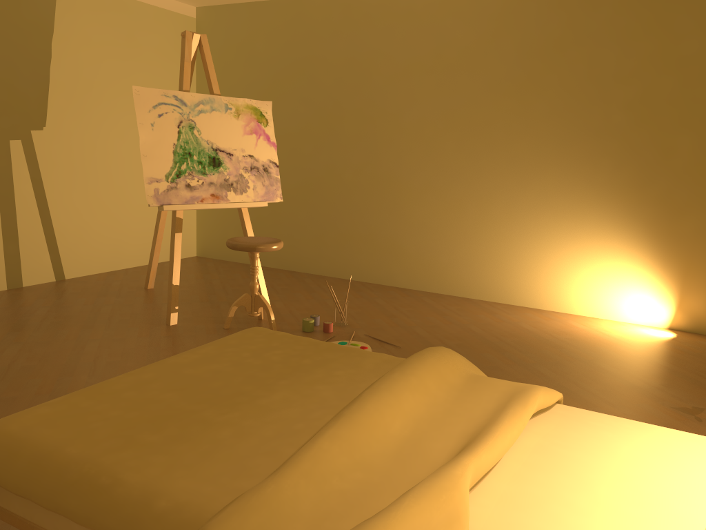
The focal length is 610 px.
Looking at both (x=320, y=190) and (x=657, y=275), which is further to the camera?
(x=320, y=190)

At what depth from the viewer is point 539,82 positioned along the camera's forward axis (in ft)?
14.5

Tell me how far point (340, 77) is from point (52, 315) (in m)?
2.93

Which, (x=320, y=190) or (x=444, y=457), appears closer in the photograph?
(x=444, y=457)

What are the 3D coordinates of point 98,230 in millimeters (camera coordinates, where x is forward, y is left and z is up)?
(5159, 2144, 294)

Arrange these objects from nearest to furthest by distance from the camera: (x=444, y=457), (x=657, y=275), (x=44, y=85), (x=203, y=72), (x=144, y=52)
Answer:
(x=444, y=457), (x=657, y=275), (x=44, y=85), (x=144, y=52), (x=203, y=72)

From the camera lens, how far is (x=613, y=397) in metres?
2.95

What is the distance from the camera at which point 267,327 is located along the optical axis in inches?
152

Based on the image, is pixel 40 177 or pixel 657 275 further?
pixel 40 177

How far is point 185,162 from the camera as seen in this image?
3.86 metres

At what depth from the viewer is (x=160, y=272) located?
535 cm

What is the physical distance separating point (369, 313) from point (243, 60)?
2828 millimetres

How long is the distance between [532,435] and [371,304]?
295 centimetres

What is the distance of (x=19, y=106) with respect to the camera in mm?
4425

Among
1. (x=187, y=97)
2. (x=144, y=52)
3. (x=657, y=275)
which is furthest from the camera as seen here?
(x=144, y=52)

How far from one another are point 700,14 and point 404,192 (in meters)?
2.35

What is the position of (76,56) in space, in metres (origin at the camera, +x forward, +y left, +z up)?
(4.77, 2.16, 1.63)

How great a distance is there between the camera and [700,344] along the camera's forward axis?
3914 mm

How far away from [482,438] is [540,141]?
3.52 meters

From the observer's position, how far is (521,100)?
450 centimetres

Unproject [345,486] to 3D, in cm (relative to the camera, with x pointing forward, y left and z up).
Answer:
(126, 2, -45)

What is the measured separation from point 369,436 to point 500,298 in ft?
11.6

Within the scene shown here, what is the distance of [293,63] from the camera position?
17.7 feet
